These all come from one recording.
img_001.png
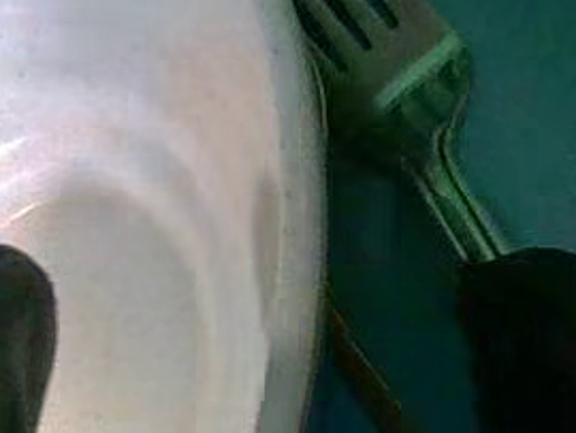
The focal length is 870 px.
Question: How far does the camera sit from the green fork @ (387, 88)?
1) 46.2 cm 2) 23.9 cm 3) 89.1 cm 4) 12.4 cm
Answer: 4) 12.4 cm

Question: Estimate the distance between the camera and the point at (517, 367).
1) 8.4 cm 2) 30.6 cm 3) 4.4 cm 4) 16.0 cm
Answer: 1) 8.4 cm

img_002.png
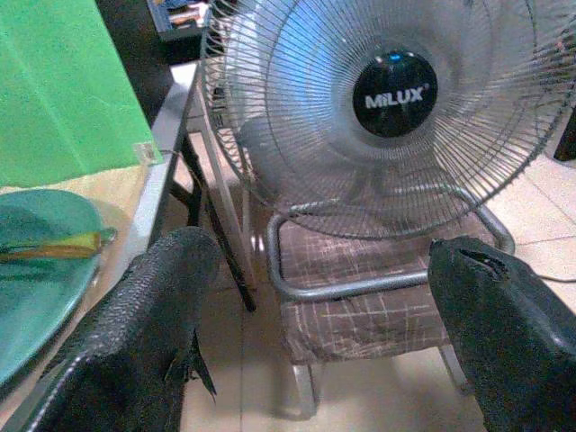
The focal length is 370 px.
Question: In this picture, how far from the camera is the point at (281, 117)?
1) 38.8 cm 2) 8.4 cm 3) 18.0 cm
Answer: 1) 38.8 cm

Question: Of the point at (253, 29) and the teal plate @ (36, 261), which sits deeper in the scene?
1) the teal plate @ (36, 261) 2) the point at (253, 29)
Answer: 2) the point at (253, 29)

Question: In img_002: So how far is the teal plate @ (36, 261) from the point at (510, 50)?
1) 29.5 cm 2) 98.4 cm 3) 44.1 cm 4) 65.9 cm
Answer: 3) 44.1 cm

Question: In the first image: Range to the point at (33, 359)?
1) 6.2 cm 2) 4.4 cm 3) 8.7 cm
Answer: 3) 8.7 cm

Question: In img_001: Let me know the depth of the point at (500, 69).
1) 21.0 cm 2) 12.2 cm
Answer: 2) 12.2 cm

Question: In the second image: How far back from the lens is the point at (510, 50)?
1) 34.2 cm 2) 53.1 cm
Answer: 1) 34.2 cm

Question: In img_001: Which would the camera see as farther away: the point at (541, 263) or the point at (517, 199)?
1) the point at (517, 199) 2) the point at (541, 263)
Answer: 1) the point at (517, 199)

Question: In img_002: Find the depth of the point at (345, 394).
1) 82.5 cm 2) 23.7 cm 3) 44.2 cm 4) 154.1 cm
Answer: 1) 82.5 cm

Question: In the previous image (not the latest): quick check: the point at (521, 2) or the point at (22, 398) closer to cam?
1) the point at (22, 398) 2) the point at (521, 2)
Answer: 1) the point at (22, 398)

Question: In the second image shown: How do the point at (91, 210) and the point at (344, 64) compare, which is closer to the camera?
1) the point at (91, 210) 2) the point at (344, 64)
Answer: 1) the point at (91, 210)

